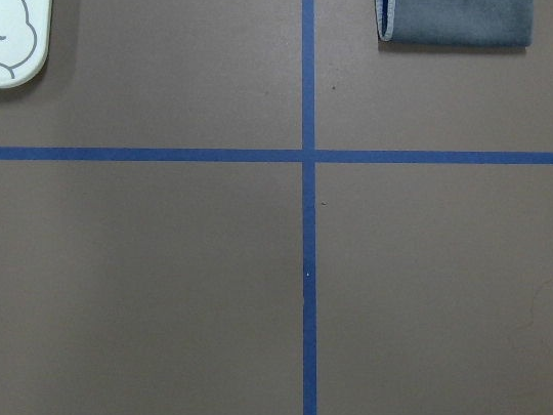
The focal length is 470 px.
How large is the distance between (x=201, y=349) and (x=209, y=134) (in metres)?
0.164

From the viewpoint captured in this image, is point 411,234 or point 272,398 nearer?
point 272,398

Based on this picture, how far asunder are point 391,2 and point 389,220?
0.175m

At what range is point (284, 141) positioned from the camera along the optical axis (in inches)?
14.77

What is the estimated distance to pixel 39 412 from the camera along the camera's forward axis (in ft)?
1.108

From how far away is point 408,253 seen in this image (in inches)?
14.53

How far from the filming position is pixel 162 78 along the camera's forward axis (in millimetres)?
377

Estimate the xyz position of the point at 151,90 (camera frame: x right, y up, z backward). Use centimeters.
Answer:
(-10.0, 9.3, -37.5)

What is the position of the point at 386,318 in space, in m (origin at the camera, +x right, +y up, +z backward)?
(0.084, -0.084, -0.361)

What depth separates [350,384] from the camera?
0.353 meters

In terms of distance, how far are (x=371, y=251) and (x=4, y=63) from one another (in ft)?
1.056

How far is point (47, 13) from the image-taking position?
14.76 inches

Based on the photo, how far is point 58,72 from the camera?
373 millimetres

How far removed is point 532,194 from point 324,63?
0.198 metres

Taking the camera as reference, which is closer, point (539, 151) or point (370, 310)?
point (370, 310)

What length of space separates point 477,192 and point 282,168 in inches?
6.19

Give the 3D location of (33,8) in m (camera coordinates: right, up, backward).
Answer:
(-0.195, 0.159, -0.376)

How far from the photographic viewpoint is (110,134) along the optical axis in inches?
14.49

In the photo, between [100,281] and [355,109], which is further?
[355,109]

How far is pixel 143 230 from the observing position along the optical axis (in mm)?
360

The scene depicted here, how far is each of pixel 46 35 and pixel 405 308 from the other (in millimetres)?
352
